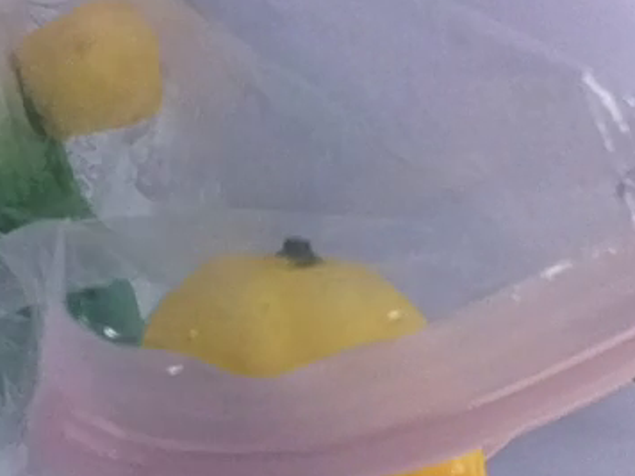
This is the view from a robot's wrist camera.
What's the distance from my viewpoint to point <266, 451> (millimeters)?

Roughly 67 millimeters

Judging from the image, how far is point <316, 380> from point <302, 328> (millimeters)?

Roughly 7 millimeters

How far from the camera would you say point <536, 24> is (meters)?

Roughly 0.416 meters

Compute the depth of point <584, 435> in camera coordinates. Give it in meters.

Roughly 0.523 meters

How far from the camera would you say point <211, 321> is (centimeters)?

Roughly 7.3 centimeters

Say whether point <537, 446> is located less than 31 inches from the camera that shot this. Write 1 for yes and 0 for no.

1

